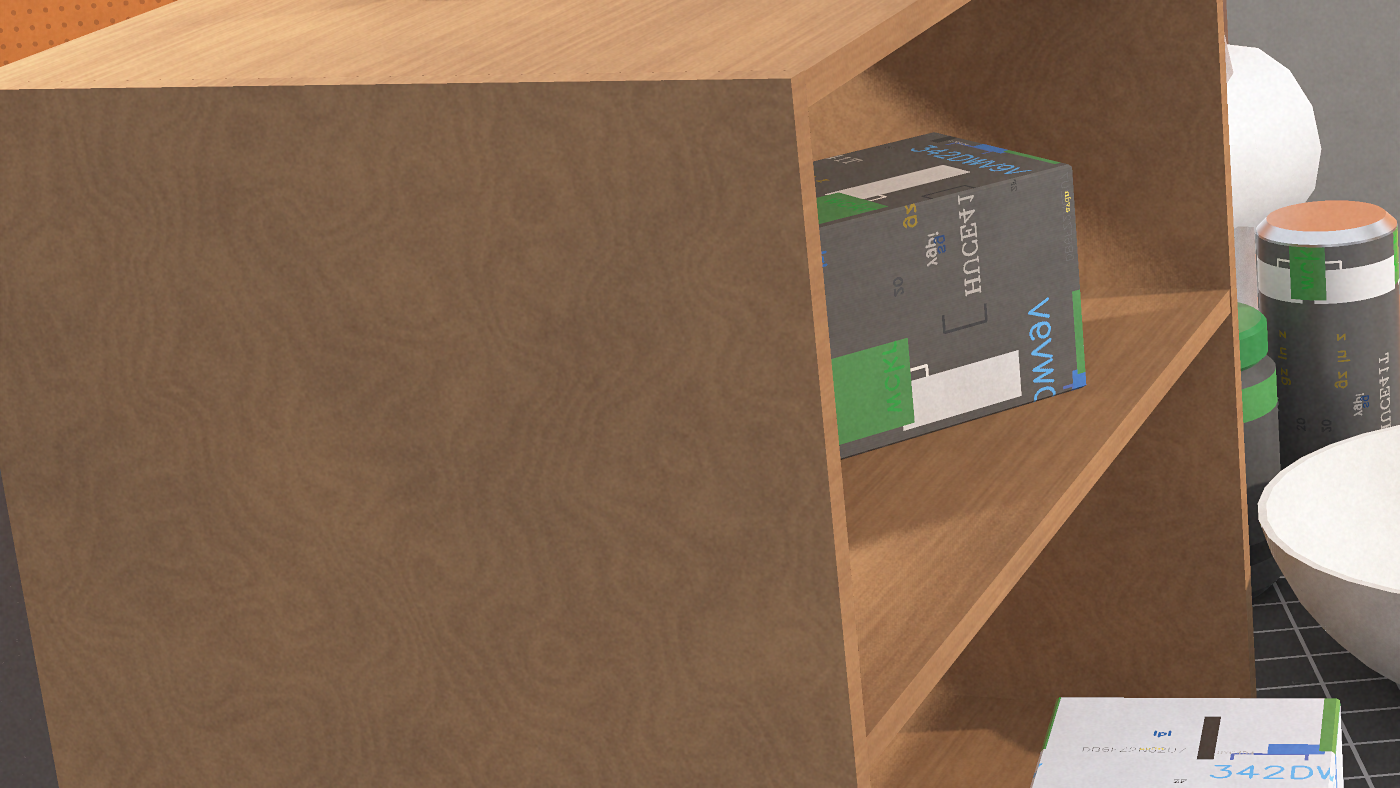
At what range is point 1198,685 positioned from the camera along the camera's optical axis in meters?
1.014

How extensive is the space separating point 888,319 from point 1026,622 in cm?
22.5

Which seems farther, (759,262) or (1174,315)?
(1174,315)

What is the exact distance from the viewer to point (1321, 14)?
3.448 m

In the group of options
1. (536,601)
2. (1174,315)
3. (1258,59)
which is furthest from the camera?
(1258,59)

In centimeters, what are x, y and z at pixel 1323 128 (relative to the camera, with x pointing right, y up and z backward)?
(73.4, 31.3, -348.9)

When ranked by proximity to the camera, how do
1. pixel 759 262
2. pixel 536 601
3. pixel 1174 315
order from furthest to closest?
pixel 1174 315, pixel 536 601, pixel 759 262

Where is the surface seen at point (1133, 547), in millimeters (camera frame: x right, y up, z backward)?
(147, -52, -1007)

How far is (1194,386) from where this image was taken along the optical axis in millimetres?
980

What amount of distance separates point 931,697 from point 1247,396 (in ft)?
0.548

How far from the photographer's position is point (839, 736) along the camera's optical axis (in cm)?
65.5

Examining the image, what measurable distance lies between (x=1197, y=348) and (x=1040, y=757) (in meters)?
0.238

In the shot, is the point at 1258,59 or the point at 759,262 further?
the point at 1258,59

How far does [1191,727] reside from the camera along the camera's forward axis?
0.734m

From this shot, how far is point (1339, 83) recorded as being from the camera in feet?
11.392

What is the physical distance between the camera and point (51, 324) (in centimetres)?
70.4

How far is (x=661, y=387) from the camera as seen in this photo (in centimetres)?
64.4

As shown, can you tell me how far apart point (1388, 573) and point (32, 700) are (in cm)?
221.4

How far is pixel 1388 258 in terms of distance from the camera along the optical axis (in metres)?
1.120

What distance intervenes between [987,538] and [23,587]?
0.246 meters

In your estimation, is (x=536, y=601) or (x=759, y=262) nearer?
(x=759, y=262)

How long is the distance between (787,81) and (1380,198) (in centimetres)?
301.5

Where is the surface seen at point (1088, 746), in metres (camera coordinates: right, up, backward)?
(0.096, -0.087, -0.729)
